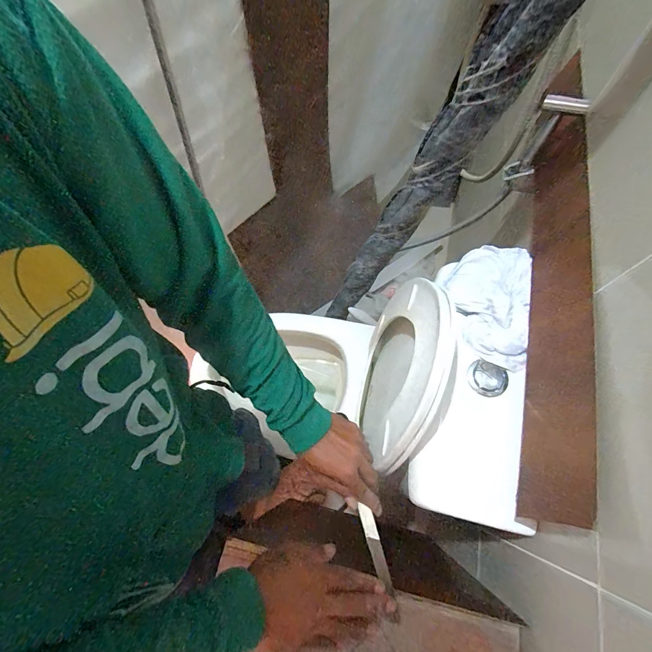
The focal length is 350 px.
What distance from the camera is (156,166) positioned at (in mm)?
256

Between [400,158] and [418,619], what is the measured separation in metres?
1.067

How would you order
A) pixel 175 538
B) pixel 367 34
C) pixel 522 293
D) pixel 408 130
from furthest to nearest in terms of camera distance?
pixel 408 130, pixel 367 34, pixel 522 293, pixel 175 538

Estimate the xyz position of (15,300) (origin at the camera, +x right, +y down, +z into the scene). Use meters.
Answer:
(-0.158, -0.013, 0.176)

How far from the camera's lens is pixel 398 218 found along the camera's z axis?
2.077 feet

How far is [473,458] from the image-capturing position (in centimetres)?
47.2

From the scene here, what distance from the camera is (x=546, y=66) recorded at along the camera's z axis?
62.3 cm

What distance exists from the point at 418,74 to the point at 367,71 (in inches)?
5.33

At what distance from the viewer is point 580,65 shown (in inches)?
23.25

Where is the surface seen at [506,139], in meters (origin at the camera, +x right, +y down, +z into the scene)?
(0.393, -0.407, 0.756)

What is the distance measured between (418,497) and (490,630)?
171 mm

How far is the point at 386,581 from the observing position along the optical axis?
1.456 ft

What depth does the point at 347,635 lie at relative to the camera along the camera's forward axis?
415mm

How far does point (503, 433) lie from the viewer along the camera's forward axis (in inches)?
18.69

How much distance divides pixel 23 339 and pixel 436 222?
31.17 inches

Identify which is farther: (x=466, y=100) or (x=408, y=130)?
(x=408, y=130)

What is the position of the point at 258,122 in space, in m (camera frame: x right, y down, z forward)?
(-0.125, -0.378, 0.642)

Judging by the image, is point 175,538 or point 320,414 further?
point 320,414

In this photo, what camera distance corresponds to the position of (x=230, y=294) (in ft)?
1.142

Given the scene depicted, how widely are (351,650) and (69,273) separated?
52.1cm

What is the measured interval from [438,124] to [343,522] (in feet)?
1.817

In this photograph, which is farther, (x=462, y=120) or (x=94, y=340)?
(x=462, y=120)

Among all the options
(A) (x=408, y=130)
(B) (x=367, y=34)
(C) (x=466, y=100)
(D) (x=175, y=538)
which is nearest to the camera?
(D) (x=175, y=538)
